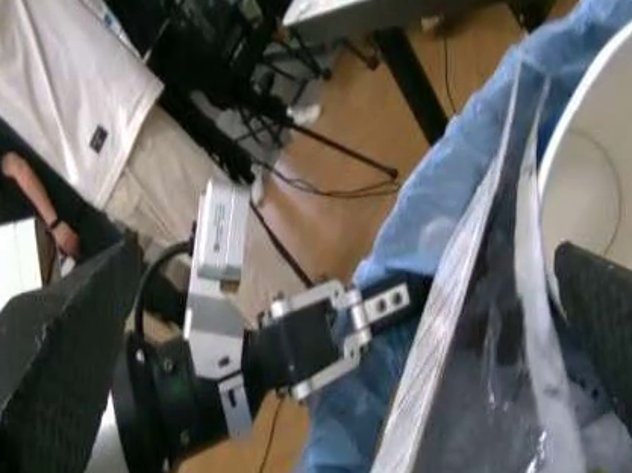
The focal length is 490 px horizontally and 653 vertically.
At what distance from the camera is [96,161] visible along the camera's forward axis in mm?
1184

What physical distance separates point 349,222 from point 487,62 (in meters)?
0.643

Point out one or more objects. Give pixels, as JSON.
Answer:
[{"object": "packet", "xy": [444, 382]}]

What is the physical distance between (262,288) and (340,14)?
2.753 feet

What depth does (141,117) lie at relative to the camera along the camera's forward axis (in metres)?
1.187

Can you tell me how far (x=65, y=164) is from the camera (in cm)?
118.4

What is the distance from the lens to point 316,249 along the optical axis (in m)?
1.964

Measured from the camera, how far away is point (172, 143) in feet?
4.116

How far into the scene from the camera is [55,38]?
1099mm

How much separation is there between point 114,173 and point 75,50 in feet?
0.756

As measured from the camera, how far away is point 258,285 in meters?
1.367

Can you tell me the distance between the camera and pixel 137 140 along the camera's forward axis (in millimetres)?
1201

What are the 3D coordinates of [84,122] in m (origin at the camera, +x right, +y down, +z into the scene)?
(-0.556, -0.207, 1.151)

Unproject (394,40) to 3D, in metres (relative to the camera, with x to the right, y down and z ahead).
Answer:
(0.115, -0.216, 0.725)
